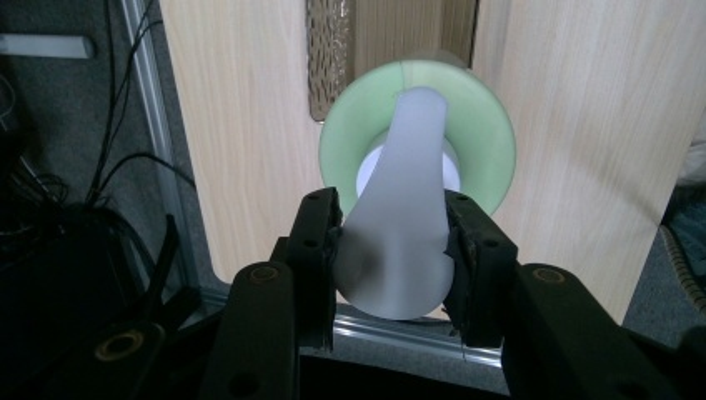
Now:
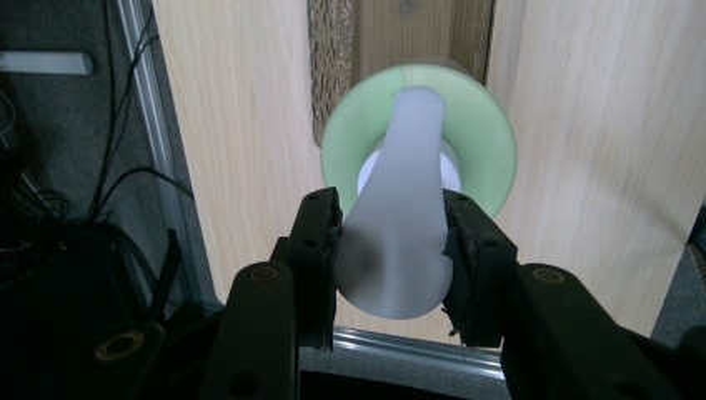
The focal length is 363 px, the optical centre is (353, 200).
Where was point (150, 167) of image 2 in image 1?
[149, 152]
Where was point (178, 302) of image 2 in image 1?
[176, 287]
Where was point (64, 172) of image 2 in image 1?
[63, 156]
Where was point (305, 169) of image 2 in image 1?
[301, 145]
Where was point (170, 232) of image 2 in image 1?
[168, 218]
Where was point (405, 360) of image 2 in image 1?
[398, 346]
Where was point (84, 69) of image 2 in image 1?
[84, 53]
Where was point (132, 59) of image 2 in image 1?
[132, 43]
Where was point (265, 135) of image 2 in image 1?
[263, 112]
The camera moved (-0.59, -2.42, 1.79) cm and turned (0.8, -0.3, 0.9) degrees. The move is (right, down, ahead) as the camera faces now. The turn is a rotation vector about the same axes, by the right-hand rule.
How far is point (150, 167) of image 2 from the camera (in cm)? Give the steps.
Same point in image 1: (149, 152)
Lens distortion: small
With the camera's turn undone = (149, 152) rotated by (-0.8, 0.3, -0.9) degrees = (151, 160)
Parallax in y = 160 - 167 = -7 px, too small to triangulate
Depth by eye: about 131.5 cm
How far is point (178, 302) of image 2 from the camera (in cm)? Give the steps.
Same point in image 1: (176, 287)
Lens distortion: small
With the camera's turn undone = (176, 287) rotated by (-0.8, 0.3, -0.9) degrees = (179, 295)
Parallax in y = 295 - 302 = -7 px, too small to triangulate
Depth by eye: about 154.8 cm
